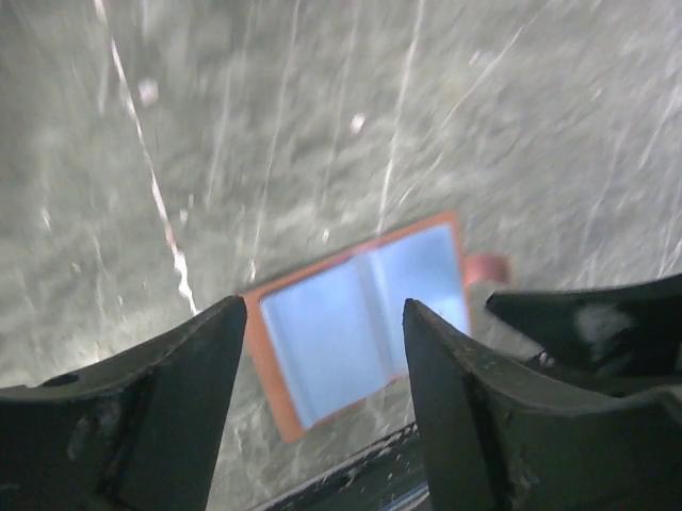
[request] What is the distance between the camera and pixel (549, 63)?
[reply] About 11.9in from the camera.
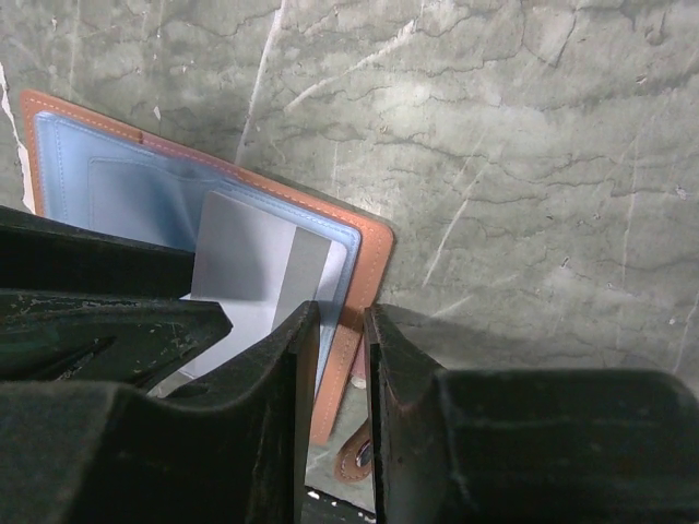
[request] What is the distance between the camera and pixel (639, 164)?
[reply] About 4.2in from the camera.
